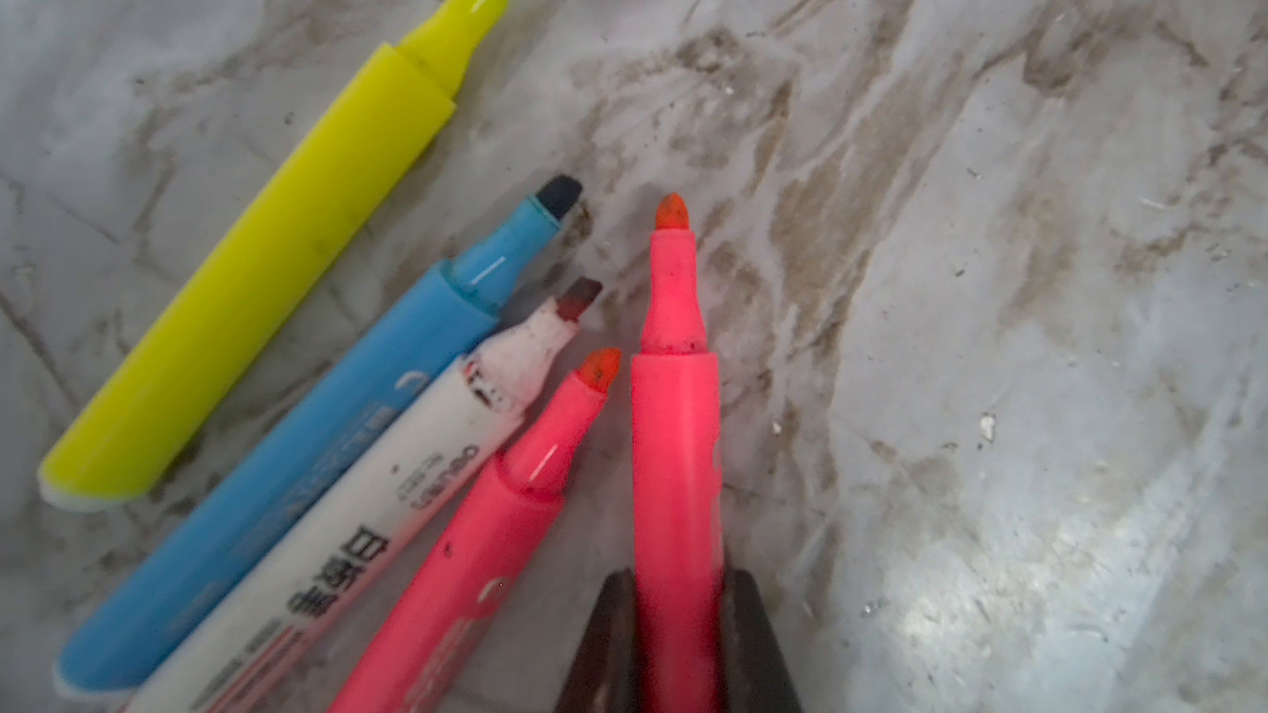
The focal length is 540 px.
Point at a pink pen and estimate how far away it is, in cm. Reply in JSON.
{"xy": [435, 625], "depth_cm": 8.9}
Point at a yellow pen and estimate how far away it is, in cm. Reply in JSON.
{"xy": [113, 454], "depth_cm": 9.5}
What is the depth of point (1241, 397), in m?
0.091
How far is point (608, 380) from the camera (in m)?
0.093
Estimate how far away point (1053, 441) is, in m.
0.094
